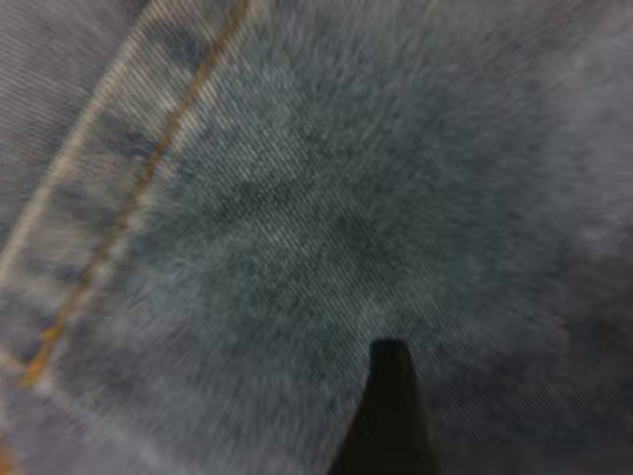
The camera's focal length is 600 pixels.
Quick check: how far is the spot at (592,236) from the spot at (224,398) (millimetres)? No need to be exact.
99

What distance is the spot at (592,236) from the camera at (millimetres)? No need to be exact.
145

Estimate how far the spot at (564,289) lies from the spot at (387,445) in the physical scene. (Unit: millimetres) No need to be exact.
79

